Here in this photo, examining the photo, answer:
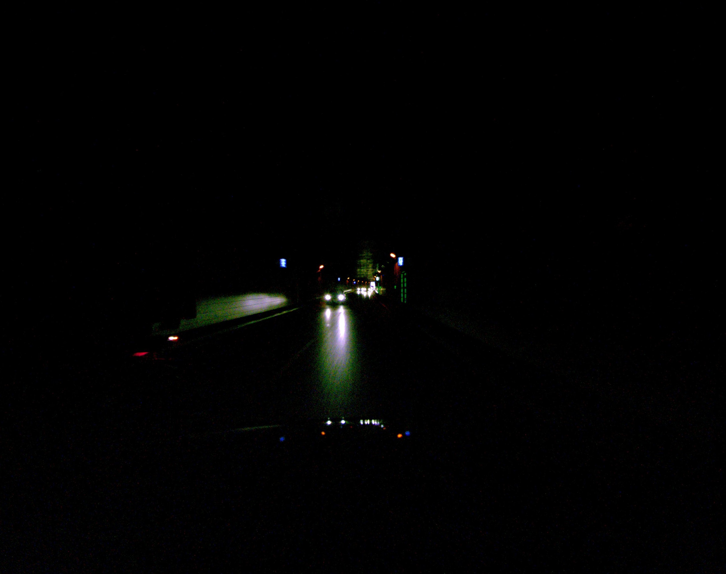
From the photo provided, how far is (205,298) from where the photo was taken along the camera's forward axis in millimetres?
9725

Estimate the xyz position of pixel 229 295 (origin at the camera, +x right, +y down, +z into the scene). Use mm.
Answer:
(-6043, 247, 11434)

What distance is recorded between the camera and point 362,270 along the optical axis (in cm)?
4547

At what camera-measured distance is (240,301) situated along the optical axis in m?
12.4

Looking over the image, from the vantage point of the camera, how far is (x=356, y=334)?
9.03 metres

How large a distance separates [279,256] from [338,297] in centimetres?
780

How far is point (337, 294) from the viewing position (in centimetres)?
2440

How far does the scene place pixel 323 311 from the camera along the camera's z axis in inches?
708

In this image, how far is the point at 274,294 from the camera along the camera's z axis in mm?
16977

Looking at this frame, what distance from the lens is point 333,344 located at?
7542 mm

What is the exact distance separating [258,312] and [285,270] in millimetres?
5717

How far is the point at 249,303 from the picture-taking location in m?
13.4

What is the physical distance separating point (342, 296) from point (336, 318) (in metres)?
10.8

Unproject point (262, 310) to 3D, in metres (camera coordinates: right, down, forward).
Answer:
(-6.01, 1.23, 15.05)

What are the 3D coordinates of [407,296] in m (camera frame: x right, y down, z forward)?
(2.95, 0.42, 17.41)
